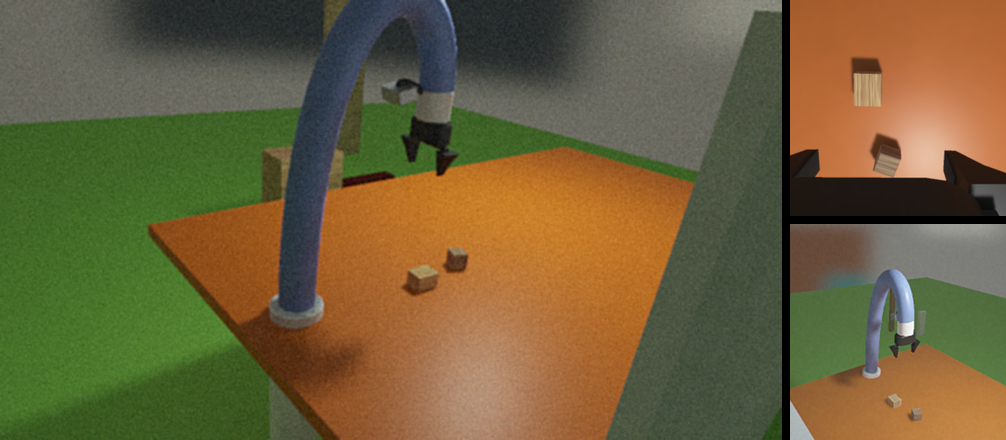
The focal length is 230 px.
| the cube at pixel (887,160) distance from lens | 34.6 centimetres |
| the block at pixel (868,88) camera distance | 32.2 centimetres |
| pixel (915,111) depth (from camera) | 36.0 centimetres |
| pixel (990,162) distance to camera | 38.5 centimetres |
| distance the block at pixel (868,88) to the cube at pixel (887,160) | 11.3 centimetres |
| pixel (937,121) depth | 36.5 centimetres |
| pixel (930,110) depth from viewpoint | 36.0 centimetres |
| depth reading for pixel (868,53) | 33.6 centimetres |
